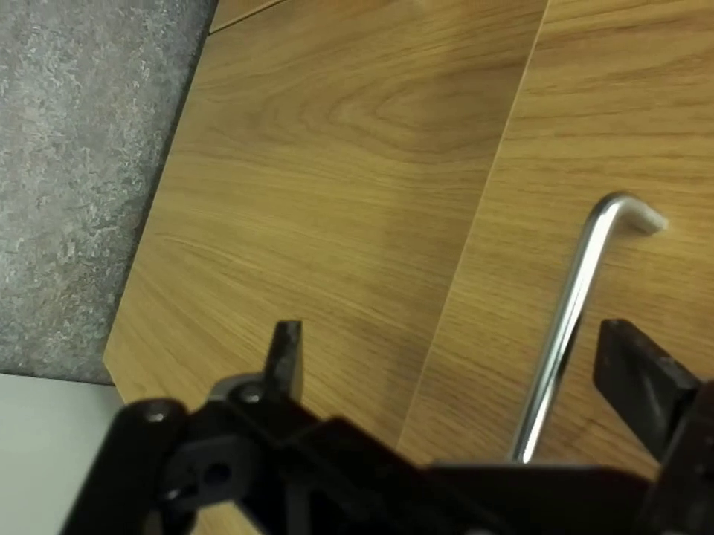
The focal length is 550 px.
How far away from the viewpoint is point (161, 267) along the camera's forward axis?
24.97 inches

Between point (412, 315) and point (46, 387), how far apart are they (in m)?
0.710

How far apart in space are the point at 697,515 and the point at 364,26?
0.370 metres

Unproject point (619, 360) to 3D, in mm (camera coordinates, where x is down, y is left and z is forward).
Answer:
(25, -70, 149)

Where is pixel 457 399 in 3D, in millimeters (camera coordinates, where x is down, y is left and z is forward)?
(54, -41, 225)

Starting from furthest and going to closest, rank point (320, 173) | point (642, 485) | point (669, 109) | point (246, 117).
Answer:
point (246, 117) > point (320, 173) > point (669, 109) > point (642, 485)

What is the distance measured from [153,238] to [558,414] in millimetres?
604

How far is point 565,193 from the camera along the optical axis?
206mm

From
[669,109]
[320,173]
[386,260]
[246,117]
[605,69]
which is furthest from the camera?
[246,117]

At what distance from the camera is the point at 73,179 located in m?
0.784

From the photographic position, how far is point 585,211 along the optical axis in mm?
197

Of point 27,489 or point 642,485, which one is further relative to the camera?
point 27,489

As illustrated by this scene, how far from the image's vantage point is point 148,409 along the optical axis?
105 mm

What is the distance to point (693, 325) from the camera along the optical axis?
16.1cm

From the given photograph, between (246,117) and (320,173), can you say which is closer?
(320,173)

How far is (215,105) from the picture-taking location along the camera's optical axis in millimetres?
614

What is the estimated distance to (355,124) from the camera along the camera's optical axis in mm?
359

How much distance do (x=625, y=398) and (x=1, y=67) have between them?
835mm

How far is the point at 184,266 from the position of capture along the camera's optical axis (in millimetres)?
571

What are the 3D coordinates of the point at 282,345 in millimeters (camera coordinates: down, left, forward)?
(20, 19, 138)

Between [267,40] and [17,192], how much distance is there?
0.459m

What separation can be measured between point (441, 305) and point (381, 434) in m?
0.071

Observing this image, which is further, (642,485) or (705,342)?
(705,342)
